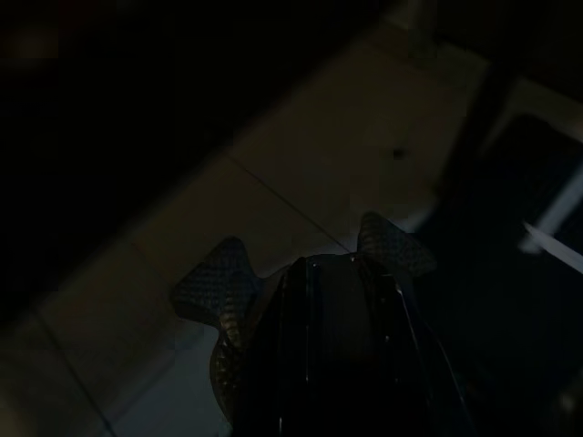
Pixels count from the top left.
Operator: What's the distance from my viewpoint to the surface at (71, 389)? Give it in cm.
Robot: 75.9 cm
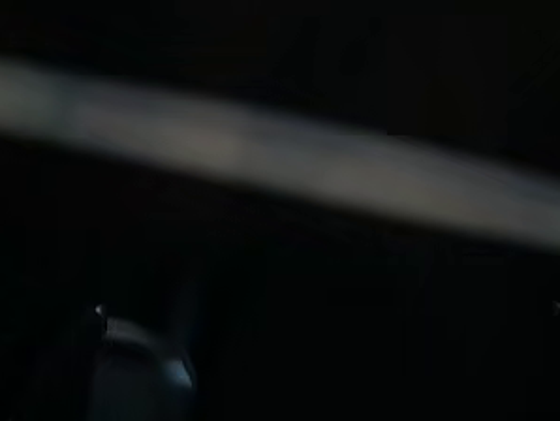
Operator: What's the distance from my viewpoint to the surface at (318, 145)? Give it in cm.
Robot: 66.6 cm
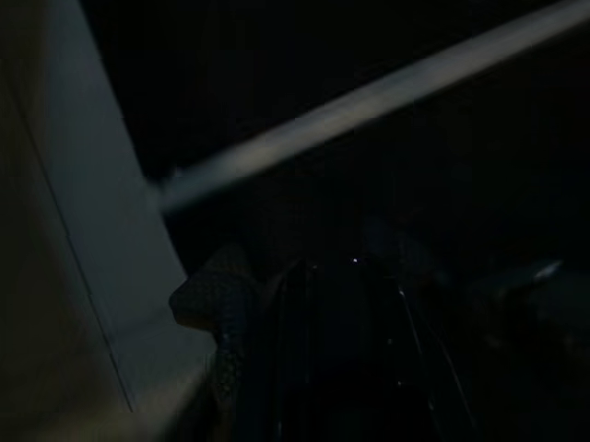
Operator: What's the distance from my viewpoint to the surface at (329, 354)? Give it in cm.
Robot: 7.0 cm
